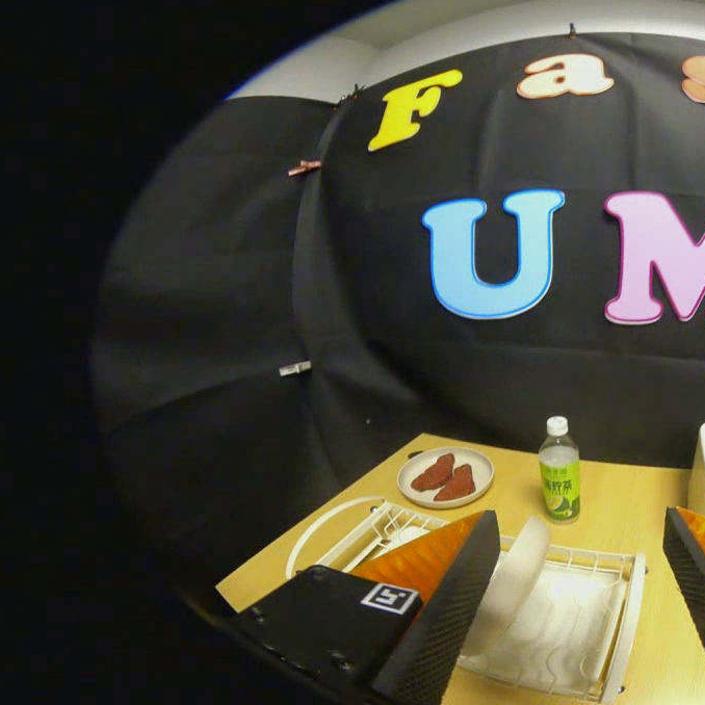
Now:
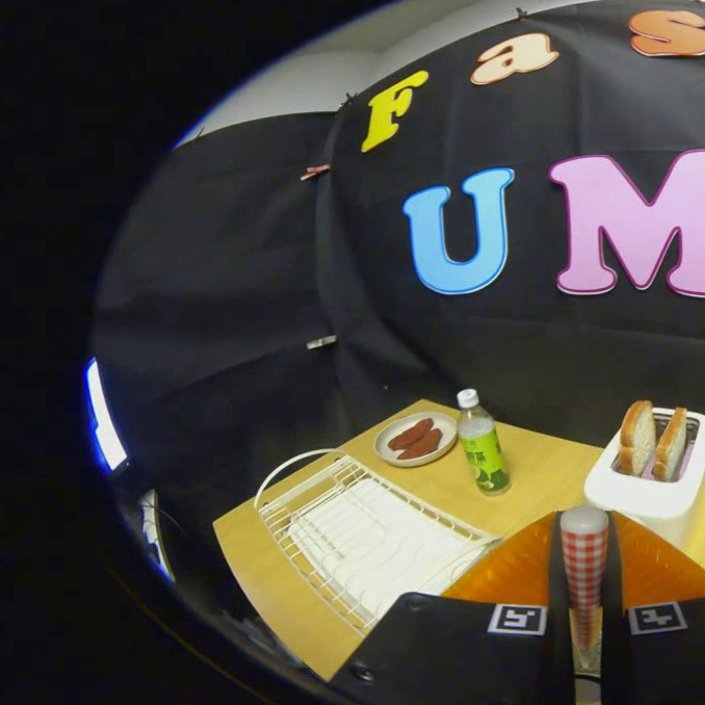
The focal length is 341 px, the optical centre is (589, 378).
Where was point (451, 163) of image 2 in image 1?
[489, 177]
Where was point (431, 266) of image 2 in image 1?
[454, 286]
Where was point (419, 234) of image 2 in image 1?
[442, 250]
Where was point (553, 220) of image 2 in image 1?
[604, 251]
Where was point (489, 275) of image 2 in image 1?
[528, 300]
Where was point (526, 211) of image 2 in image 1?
[569, 237]
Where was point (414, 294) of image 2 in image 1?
[419, 316]
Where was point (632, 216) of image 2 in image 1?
[681, 254]
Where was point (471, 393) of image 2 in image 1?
[563, 417]
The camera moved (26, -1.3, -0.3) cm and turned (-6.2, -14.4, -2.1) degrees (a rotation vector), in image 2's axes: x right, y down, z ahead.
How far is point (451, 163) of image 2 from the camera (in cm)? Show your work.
Same point in image 1: (489, 177)
Lens distortion: too large to triangulate
Depth by eye ≈ 58.1 cm
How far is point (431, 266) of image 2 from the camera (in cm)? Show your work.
Same point in image 1: (454, 286)
Lens distortion: too large to triangulate
Depth by eye ≈ 72.6 cm
